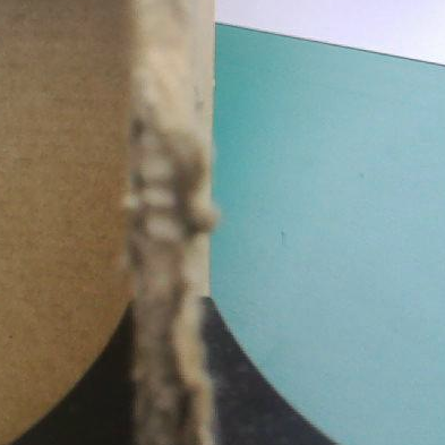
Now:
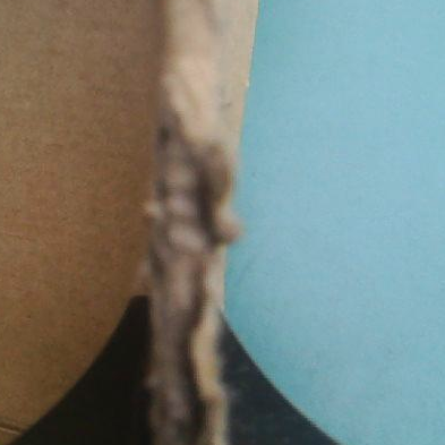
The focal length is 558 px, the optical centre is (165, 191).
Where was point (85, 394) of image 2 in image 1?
on the gripper
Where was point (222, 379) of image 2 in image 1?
on the gripper
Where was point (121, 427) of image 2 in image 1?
on the gripper
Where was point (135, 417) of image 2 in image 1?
on the gripper
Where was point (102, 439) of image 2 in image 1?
on the gripper
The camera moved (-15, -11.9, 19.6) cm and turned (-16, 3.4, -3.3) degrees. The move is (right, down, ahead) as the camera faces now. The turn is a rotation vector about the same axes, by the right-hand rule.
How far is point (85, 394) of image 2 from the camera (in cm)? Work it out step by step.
In image 1: it moves with the camera, so can't triangulate
Depth ~ 8.1 cm
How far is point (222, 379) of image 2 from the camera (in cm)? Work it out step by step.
In image 1: it moves with the camera, so can't triangulate
Depth ~ 8.8 cm
